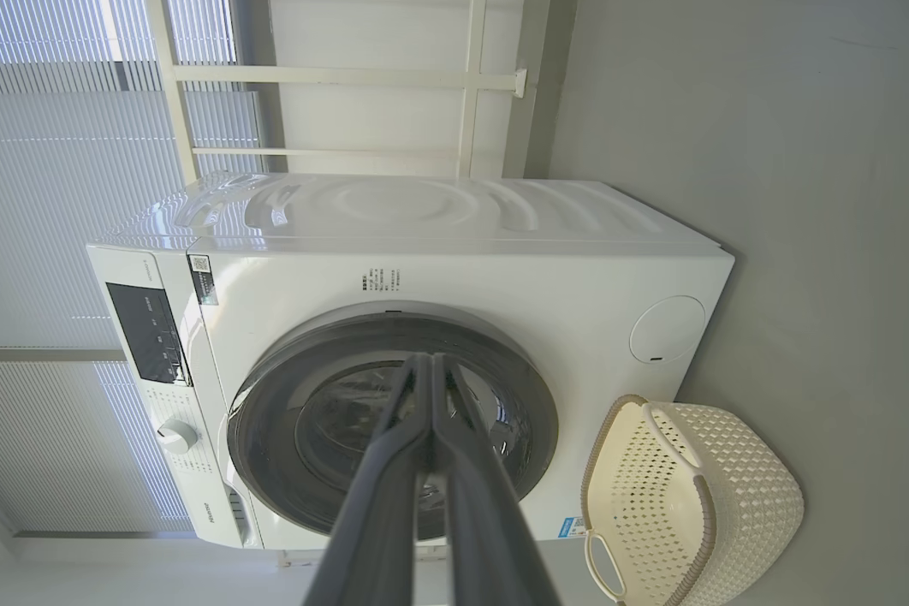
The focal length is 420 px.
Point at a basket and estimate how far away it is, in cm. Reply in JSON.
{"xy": [675, 506], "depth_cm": 60.9}
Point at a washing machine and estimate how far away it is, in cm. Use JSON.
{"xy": [287, 277], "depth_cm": 46.5}
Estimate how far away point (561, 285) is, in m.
0.485
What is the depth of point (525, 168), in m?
1.008
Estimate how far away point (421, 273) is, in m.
0.469
